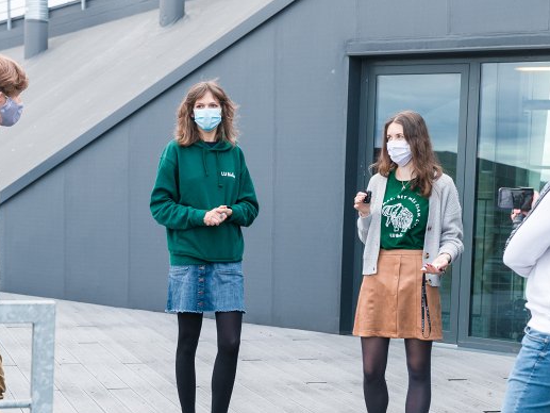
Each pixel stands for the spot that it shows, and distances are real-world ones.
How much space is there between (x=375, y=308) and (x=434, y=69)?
159 inches

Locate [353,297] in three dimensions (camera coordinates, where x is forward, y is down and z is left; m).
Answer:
(8.54, 0.82, -0.71)

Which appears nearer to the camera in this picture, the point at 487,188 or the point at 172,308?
the point at 172,308

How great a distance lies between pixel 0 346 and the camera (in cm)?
764

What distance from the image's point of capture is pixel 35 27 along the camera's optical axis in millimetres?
18462

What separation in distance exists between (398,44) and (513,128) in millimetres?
1204

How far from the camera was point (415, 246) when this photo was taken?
4518 mm

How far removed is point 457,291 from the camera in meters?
7.99

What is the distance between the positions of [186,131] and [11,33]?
1687cm

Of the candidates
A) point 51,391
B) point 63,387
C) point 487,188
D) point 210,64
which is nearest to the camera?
point 51,391

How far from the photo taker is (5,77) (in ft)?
12.1

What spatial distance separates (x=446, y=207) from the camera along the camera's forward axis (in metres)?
4.52

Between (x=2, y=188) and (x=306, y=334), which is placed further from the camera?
(x=2, y=188)

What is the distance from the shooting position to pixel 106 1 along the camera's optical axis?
18.8 m

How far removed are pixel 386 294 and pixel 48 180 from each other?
21.4 feet

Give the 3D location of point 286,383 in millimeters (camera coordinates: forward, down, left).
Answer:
(6577, 1235, -82)

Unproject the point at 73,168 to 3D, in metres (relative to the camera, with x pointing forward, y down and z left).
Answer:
(10.14, -0.40, 2.15)

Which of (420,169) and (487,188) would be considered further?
(487,188)

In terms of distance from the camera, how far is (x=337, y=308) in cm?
845

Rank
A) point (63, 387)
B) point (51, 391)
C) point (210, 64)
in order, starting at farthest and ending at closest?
point (210, 64) > point (63, 387) > point (51, 391)

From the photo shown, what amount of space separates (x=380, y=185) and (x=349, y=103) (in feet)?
12.8

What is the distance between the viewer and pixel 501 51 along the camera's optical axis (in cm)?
775

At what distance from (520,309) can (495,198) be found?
0.94m
